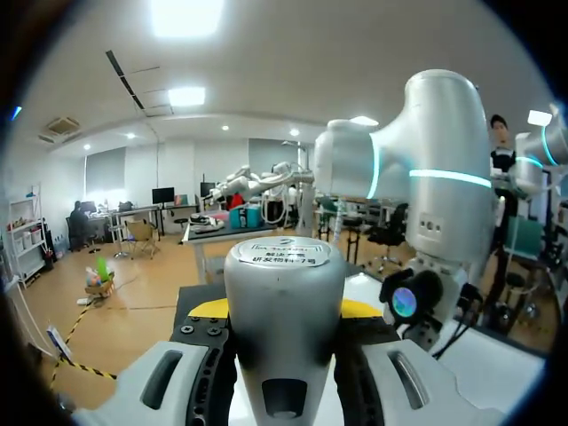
**Question:** Give the depth of the silver inspection probe located at (284,292) relative to the camera. I need it in m.
**Answer:** ~0.07 m

**Question:** Give the depth of the spot at (317,306) relative to the camera. I need it in m.
**Answer:** ~0.07 m

**Question:** Give the depth of the spot at (203,140) relative to the camera. I need it in m.
**Answer:** ~4.23 m

**Question:** Give the depth of the spot at (385,256) relative to the camera. I need it in m.
**Answer:** ~2.41 m

**Question:** Give the depth of the spot at (177,288) relative to the camera. I need it in m.
**Answer:** ~1.83 m

**Question:** Give the depth of the spot at (252,182) relative to the camera. I need it in m.
**Answer:** ~1.59 m

**Question:** distance from camera to the spot at (173,85), in m?
**Answer:** ~1.78 m

**Question:** Where along the depth axis is the spot at (290,134), counting from the camera, in m?
**Answer:** ~4.68 m

